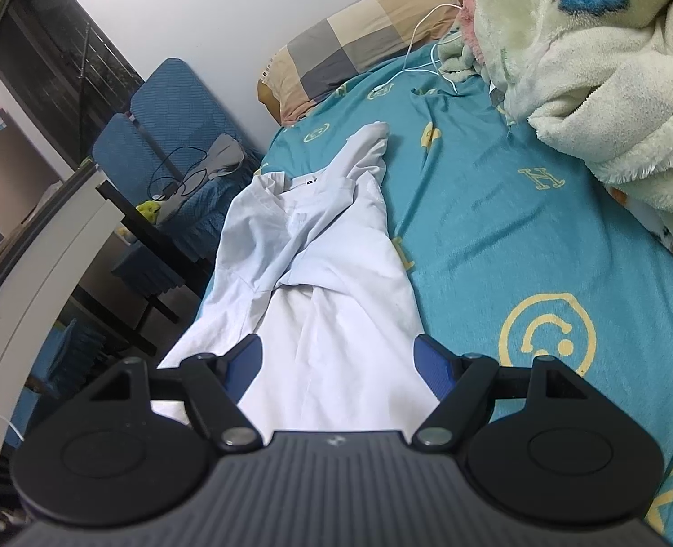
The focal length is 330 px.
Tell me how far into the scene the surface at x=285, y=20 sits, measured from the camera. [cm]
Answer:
98 centimetres, roughly.
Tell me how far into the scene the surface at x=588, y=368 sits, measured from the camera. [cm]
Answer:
17 centimetres, roughly.
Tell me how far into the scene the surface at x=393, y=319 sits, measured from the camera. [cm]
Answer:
25 centimetres, roughly.
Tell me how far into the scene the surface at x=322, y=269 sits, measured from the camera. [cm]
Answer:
33 centimetres, roughly.
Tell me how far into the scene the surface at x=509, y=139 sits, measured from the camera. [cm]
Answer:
38 centimetres, roughly.
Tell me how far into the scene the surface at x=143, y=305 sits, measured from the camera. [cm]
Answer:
186 centimetres, roughly.
